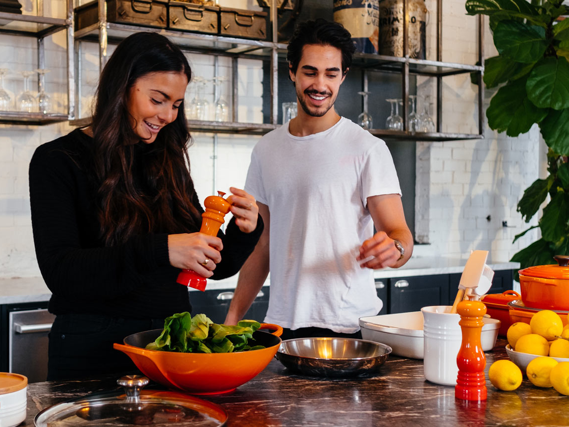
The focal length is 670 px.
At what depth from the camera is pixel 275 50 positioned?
4063 millimetres

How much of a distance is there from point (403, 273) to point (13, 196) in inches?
91.0

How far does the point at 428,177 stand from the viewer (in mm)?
5101

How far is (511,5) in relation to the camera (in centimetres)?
413

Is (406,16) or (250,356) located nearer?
(250,356)

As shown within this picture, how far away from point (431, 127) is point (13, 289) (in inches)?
112

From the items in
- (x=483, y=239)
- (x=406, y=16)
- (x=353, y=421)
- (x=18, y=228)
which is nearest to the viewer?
(x=353, y=421)

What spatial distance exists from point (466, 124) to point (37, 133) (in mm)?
3197

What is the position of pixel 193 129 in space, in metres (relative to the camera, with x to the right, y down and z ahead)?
(-0.55, -0.50, 4.07)

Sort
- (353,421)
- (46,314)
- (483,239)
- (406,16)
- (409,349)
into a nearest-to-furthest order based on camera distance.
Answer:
(353,421) → (409,349) → (46,314) → (406,16) → (483,239)

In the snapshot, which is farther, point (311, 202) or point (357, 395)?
point (311, 202)

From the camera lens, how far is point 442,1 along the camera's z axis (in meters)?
5.01

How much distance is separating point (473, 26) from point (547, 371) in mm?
4226

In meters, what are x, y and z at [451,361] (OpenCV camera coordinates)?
(0.38, 0.34, 1.53)

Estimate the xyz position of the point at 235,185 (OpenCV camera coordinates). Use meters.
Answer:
(-0.32, -0.18, 4.38)

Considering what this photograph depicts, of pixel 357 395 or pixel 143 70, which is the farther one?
pixel 143 70

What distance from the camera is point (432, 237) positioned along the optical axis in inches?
203

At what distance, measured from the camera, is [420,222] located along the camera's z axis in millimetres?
5152

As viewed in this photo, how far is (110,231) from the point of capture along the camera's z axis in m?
1.79

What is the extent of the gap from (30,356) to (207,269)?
1.91m

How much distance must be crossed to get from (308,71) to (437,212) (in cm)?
296

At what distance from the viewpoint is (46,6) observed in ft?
12.4

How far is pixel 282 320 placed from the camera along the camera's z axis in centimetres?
239
